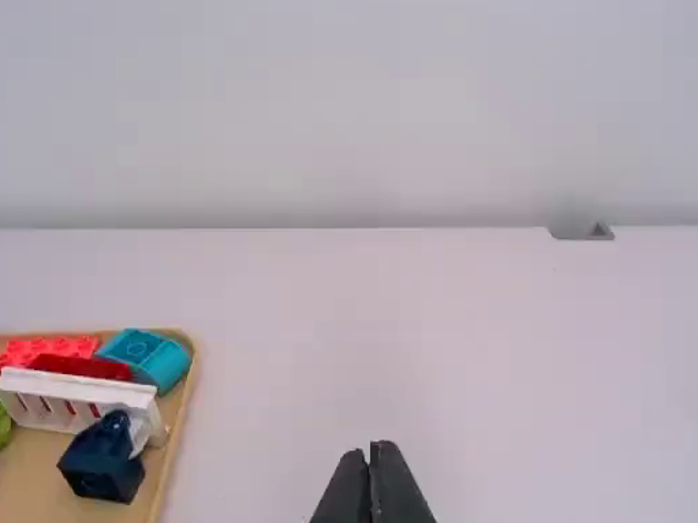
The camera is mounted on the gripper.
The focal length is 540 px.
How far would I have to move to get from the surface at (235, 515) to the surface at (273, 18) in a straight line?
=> About 415 mm.
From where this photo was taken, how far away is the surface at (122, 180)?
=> About 575 mm.
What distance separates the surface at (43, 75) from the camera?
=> About 520 mm.
